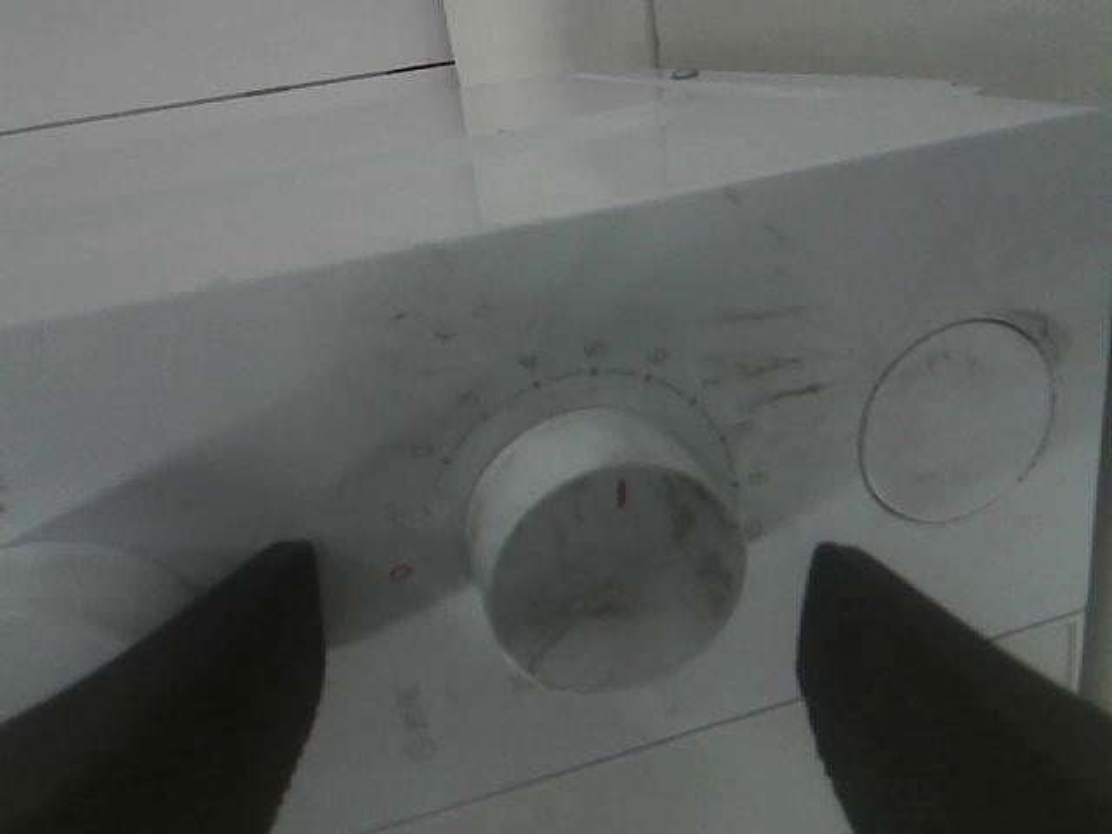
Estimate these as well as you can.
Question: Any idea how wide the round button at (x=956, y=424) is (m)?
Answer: About 0.034 m.

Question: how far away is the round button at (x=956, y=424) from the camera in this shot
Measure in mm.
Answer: Estimated at 141 mm.

